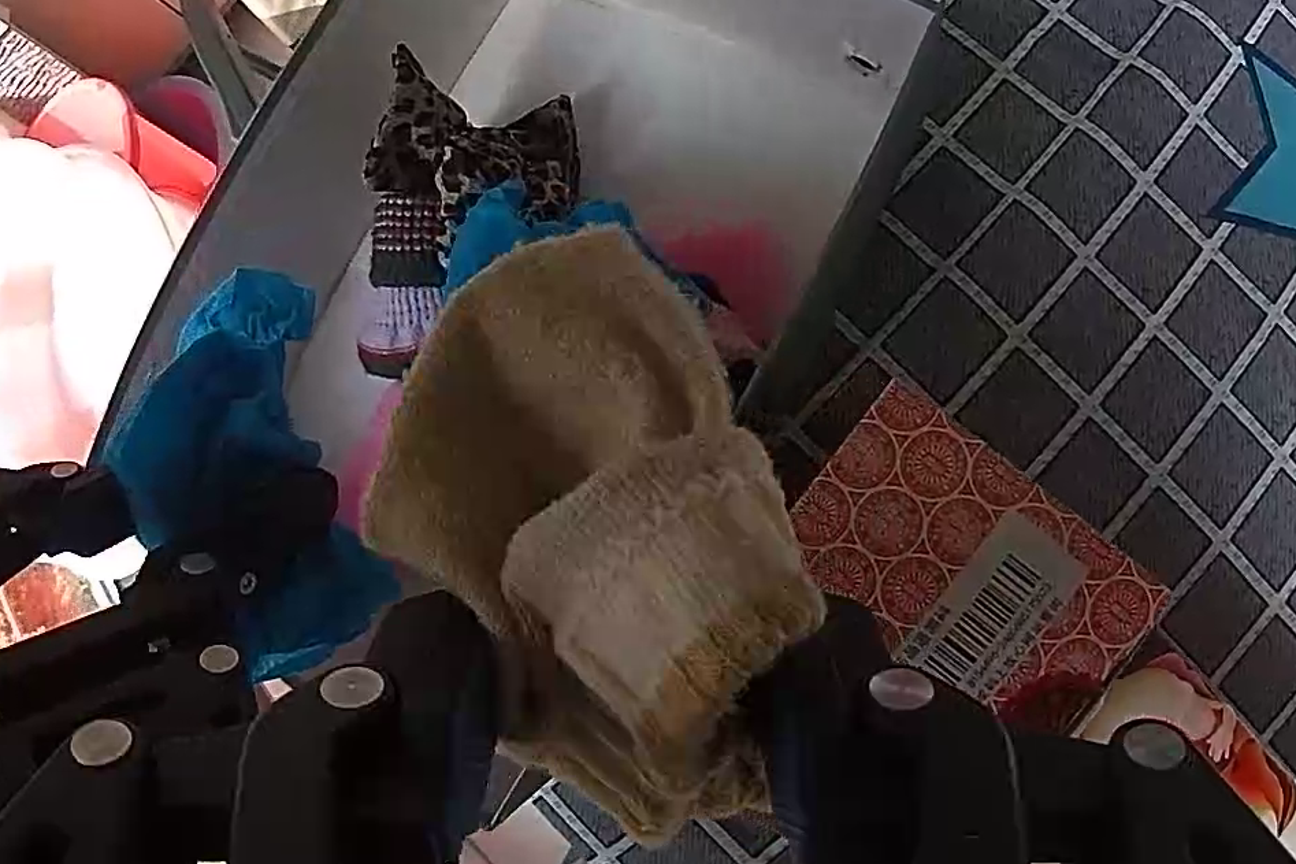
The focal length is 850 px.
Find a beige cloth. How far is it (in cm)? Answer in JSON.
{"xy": [569, 473], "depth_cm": 9.8}
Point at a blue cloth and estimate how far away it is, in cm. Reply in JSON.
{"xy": [197, 448], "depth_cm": 16.8}
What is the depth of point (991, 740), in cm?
6.9
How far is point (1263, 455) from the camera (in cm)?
25.7
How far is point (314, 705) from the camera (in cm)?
7.4
